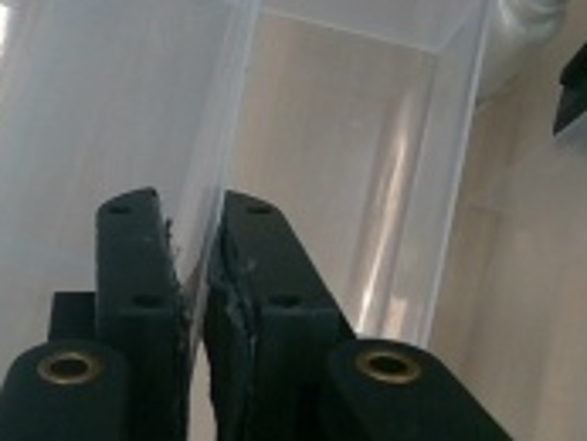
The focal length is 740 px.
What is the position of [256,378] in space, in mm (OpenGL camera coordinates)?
(-4, -18, -84)

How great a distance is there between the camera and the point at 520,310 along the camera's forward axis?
0.324m

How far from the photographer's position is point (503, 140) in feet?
1.126

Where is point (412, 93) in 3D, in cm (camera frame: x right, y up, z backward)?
(4.9, 5.5, -34.2)

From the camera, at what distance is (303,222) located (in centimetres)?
31.7

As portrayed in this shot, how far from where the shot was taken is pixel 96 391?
0.229ft

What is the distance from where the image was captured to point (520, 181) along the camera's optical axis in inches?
13.37

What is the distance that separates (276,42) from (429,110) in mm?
72

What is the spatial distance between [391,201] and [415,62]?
0.213ft

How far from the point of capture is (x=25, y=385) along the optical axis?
7.0cm

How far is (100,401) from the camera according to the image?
68 millimetres

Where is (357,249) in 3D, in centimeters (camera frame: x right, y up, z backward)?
(2.5, -1.2, -31.9)

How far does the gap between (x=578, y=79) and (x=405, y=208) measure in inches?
3.28

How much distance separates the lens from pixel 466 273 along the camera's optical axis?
1.063ft

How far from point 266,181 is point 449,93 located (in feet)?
0.293

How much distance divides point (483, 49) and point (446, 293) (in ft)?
0.317

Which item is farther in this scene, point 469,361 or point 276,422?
point 469,361

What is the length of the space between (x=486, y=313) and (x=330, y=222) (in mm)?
72

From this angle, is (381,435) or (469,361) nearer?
(381,435)

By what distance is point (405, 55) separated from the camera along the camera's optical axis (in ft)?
1.135
